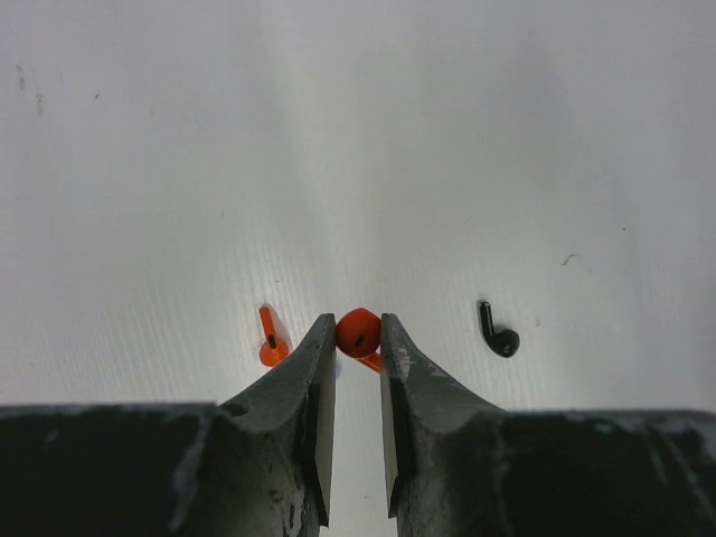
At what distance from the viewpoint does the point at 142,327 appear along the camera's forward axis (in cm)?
24.0

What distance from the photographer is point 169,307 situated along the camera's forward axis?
23.9cm

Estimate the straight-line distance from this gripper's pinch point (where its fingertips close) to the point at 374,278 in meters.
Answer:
0.09

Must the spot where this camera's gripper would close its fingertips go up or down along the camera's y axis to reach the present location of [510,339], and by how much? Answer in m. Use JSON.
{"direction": "down", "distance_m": 0.020}

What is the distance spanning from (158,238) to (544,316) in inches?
8.51

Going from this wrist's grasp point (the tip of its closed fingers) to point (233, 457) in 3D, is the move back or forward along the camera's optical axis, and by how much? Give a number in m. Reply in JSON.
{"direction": "back", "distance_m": 0.110}

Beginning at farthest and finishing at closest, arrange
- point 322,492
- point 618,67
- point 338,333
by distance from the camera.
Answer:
point 618,67
point 338,333
point 322,492

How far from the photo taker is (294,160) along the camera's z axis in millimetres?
233

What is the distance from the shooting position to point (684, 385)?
0.809 feet

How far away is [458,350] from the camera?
0.24 metres

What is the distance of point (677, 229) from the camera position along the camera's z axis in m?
0.24

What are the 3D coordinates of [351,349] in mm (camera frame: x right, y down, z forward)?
(-4, 26, 140)

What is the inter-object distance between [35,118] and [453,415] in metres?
0.27

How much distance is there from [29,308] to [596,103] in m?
0.33

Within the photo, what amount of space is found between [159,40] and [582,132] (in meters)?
0.23

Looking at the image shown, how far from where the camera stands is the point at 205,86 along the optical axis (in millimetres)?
228

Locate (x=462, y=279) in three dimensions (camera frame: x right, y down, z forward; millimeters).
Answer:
(54, 6, 240)

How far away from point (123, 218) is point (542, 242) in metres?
0.23

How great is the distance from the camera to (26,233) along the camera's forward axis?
0.769ft

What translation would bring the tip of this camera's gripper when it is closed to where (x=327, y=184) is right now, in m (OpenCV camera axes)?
(-0.018, -0.064, 0.085)

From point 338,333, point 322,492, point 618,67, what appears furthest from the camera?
point 618,67

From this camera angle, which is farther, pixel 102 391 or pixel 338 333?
pixel 102 391

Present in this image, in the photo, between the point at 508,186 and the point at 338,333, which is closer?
the point at 338,333

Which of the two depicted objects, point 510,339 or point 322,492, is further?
point 510,339

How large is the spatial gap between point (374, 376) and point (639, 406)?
153 millimetres

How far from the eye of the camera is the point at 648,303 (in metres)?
0.24

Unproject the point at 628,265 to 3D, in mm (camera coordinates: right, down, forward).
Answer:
(146, -1, 240)
